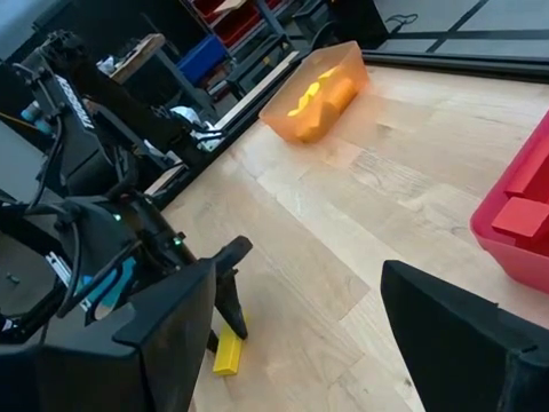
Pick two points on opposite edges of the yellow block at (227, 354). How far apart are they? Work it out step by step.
True span ≈ 5.0 cm
Opposite edges: (224, 374), (232, 330)
Apparent span = √((232 - 224)² + (374 - 330)²) = 45 px
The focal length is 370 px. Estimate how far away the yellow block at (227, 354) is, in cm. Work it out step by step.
Depth = focal length × true span / apparent span = 370 × 5.0 / 45 = 41.1 cm
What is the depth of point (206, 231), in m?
0.659
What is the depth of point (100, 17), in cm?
398.3
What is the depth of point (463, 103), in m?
0.466
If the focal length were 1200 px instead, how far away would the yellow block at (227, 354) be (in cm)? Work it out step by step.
Depth = focal length × true span / apparent span = 1200 × 5.0 / 45 = 133.3 cm
